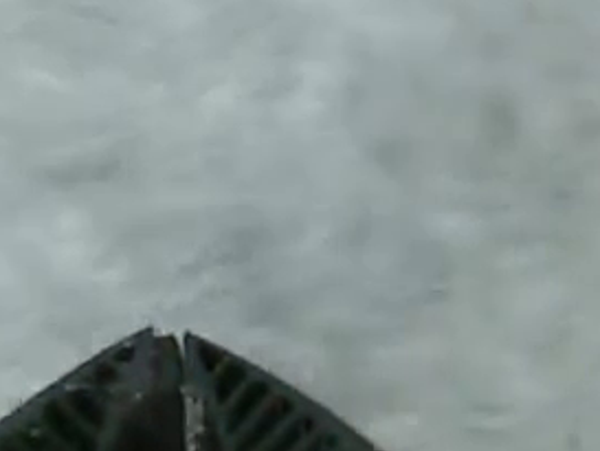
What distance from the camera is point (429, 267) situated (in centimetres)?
14.6

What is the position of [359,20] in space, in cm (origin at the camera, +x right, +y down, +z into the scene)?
(0.8, -2.9, 14.2)

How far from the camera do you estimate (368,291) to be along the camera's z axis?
145mm

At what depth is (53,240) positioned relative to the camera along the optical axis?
0.136m

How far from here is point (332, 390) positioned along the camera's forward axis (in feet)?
0.476

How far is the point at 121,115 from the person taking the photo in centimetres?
13.6

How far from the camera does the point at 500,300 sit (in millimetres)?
149

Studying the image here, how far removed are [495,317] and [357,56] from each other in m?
0.044

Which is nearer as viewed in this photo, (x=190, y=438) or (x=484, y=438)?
(x=190, y=438)

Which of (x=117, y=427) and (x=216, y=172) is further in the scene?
(x=216, y=172)

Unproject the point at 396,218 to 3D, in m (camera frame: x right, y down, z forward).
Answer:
(0.014, -0.001, 0.145)

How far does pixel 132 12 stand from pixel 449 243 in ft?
0.183

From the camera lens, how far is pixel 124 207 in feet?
0.450

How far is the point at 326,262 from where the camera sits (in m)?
0.143

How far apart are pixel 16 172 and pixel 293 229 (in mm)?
39

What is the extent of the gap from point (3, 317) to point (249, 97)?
46mm

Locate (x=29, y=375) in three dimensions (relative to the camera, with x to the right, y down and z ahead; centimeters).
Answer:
(-3.7, 2.1, 13.6)

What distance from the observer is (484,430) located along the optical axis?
0.150m

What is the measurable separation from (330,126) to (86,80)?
3.5cm

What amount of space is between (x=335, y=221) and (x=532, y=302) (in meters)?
0.032
